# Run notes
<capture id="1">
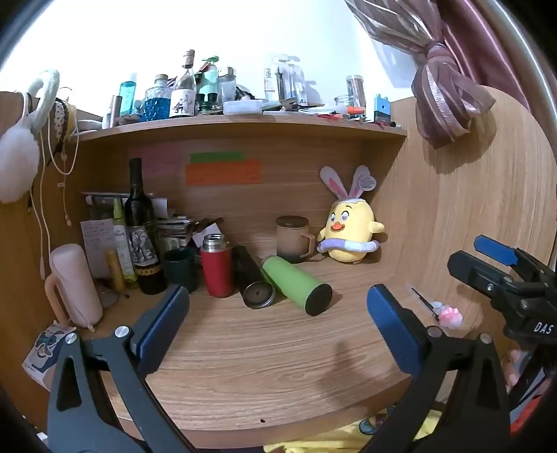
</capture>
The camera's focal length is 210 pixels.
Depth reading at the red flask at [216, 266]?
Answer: 15.6 inches.
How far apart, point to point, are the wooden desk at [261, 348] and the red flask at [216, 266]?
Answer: 7.1 inches.
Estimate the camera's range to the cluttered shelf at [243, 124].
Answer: 14.0 inches.
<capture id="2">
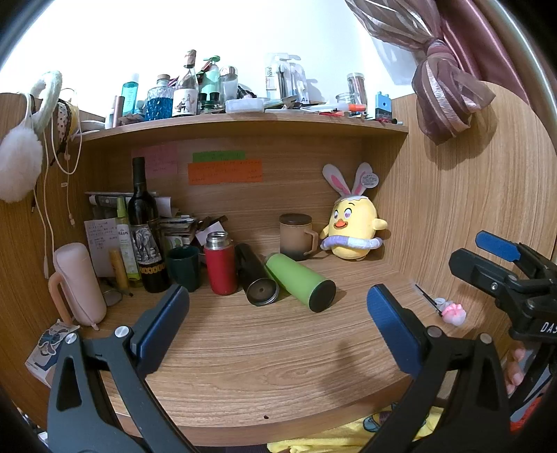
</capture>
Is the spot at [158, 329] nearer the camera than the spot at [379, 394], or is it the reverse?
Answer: The spot at [158, 329].
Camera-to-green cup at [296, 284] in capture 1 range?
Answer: 15.1 inches.
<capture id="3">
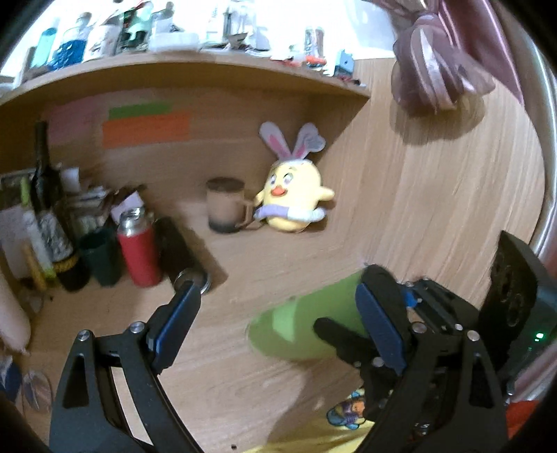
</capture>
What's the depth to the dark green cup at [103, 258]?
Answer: 10.0 inches.
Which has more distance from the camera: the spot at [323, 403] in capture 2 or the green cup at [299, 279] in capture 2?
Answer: The green cup at [299, 279] in capture 2.
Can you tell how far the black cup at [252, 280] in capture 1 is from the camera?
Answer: 15.3 inches.
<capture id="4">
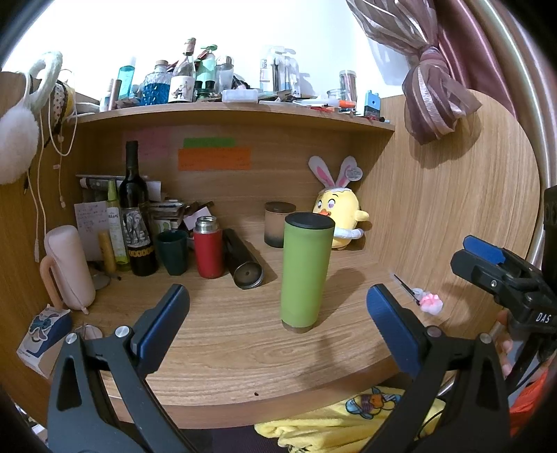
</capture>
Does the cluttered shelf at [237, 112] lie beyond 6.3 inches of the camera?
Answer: Yes.
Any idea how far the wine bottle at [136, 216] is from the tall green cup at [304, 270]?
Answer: 13.6 inches.
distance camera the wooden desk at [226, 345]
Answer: 10.7 inches.
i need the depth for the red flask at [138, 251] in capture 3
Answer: 10.6 inches.
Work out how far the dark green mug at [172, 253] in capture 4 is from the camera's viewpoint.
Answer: 15.9 inches.
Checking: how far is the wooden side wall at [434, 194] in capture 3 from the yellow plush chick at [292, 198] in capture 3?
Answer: 11.8 inches.
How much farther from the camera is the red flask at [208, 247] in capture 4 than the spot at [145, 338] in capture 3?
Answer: 13.8 inches.
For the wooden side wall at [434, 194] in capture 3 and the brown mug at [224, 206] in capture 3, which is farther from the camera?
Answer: The brown mug.
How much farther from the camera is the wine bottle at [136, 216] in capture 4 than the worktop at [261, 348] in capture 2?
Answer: 3.2 inches.
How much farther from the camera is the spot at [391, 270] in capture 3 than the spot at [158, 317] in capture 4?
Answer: 12.6 inches.
